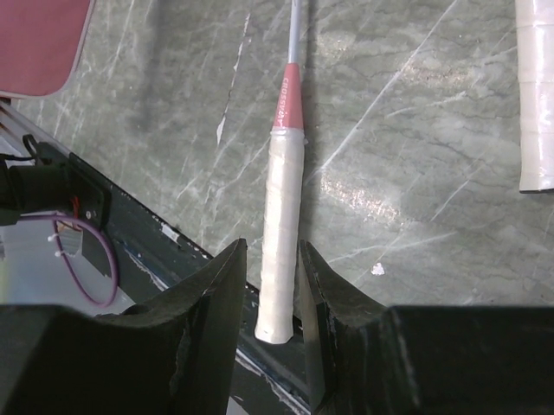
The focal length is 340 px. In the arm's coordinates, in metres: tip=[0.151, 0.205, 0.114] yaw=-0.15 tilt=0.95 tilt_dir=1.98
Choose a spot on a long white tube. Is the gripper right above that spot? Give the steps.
Long white tube: at (533, 111)
Where the gripper would land: (369, 218)
Gap right in the image ≈ 0.088 m
Gap up in the image ≈ 0.061 m
Image right, in the arm's axes = (cos(yaw), sin(yaw)) = (cos(-0.15), sin(-0.15)) = (0.989, -0.149)
Image up, in the arm's axes = (-sin(yaw), cos(yaw)) = (0.149, 0.989)
Move = gap right × image right + gap up × image up = 0.088 × (0.989, -0.149) + 0.061 × (0.149, 0.989) = (0.096, 0.047) m
New position = tip + move = (0.151, 0.205) + (0.096, 0.047) = (0.247, 0.252) m
Length of the move = √(0.096² + 0.047²) = 0.107 m
Lined up (within 0.02 m)? 0.107 ≥ 0.02, so no
